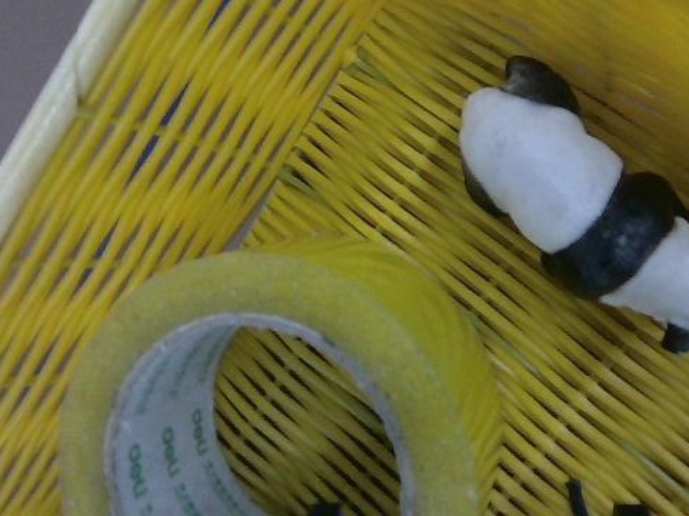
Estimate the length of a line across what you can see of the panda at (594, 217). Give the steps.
Actual size ≈ 3.1 cm
Edges: (546, 270), (635, 173)
Apparent size = √((635 − 546)² + (270 − 173)²) = 132 px
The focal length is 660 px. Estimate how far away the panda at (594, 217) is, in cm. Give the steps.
Distance from the camera = focal length × actual size / apparent size = 660 × 3.1 / 132 = 15.5 cm
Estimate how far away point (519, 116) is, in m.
0.16
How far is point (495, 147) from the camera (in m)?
0.16
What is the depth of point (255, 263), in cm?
15.9
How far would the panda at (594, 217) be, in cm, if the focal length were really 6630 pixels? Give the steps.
Distance from the camera = focal length × actual size / apparent size = 6630 × 3.1 / 132 = 155.7 cm
